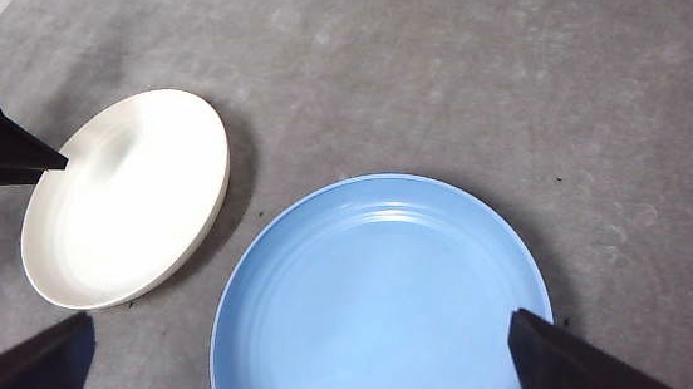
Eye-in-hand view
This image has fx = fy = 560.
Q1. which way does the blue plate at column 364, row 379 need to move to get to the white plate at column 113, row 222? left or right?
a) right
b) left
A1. b

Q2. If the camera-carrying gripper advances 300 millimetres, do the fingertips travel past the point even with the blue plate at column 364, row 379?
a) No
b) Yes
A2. b

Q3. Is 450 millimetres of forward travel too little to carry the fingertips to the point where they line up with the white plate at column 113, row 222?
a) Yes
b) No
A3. b

